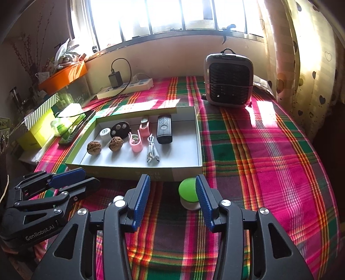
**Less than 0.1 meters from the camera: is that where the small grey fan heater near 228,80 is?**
No

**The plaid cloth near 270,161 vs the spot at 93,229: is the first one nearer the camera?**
No

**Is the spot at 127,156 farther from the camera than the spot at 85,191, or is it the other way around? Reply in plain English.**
I think the spot at 127,156.

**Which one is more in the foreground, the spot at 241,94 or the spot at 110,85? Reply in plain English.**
It's the spot at 241,94.

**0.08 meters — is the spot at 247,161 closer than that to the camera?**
No

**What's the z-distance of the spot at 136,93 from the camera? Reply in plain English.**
0.459 meters or so.

